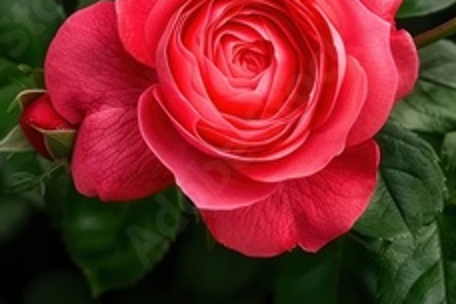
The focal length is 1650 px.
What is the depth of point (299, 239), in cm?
35.4
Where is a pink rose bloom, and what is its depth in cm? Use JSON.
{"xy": [235, 83], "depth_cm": 34.6}
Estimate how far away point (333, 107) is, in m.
0.337
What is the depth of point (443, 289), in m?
0.393
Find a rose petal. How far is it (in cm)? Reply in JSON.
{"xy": [303, 209], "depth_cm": 35.3}
